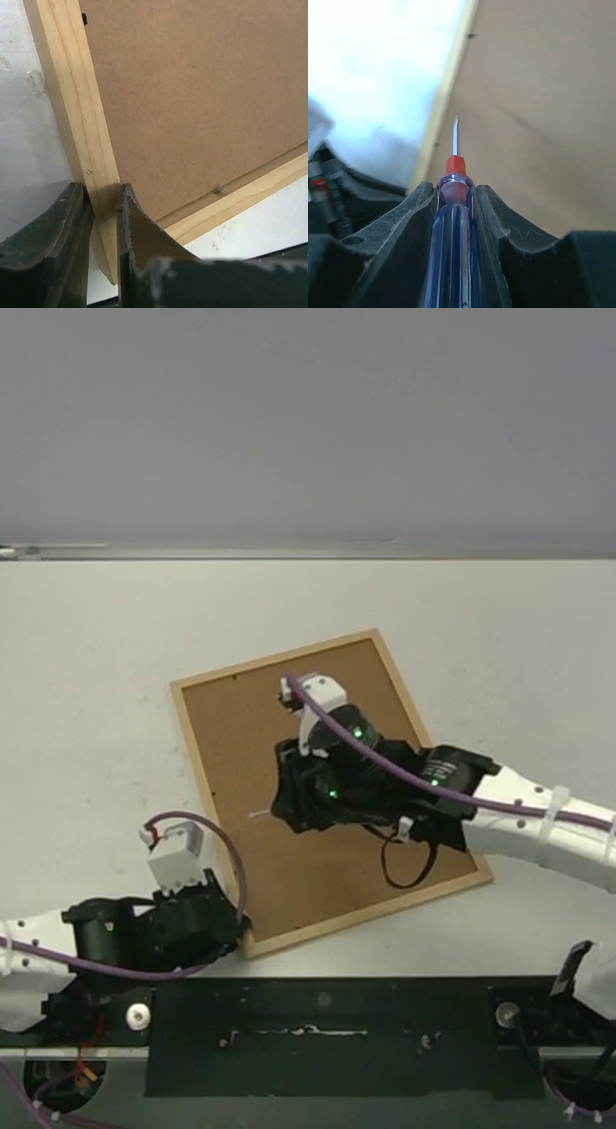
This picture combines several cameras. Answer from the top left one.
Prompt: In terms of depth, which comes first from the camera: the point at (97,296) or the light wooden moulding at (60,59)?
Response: The light wooden moulding at (60,59)

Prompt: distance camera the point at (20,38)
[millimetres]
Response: 124 mm

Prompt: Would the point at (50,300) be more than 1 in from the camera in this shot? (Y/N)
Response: Y

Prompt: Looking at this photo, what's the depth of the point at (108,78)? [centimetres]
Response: 15 cm

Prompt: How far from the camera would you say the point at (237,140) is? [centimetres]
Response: 20 cm

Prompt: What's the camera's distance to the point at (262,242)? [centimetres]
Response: 24 cm

